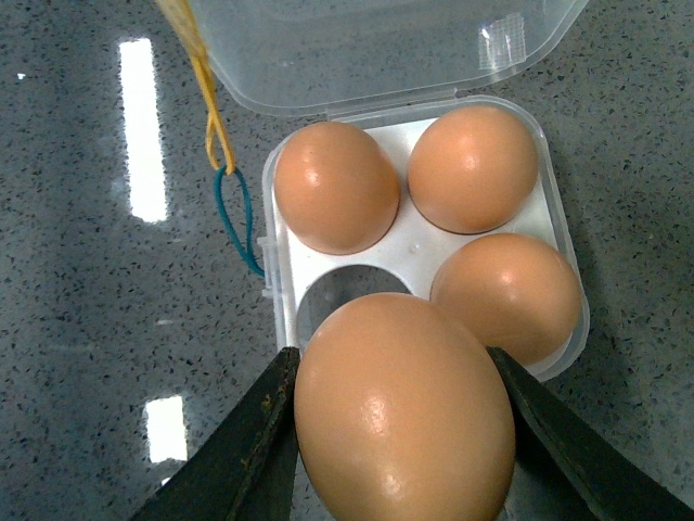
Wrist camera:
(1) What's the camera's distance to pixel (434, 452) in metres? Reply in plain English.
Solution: Looking through the camera, pixel (434, 452) is about 0.068 metres away.
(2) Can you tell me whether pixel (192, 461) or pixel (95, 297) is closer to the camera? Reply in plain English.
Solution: Measured from the camera, the closer of pixel (192, 461) and pixel (95, 297) is pixel (192, 461).
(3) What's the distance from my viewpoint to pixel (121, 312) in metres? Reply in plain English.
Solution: The z-distance from the camera to pixel (121, 312) is 0.183 metres.
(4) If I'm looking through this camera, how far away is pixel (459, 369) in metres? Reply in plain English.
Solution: Pixel (459, 369) has a depth from the camera of 0.075 metres.
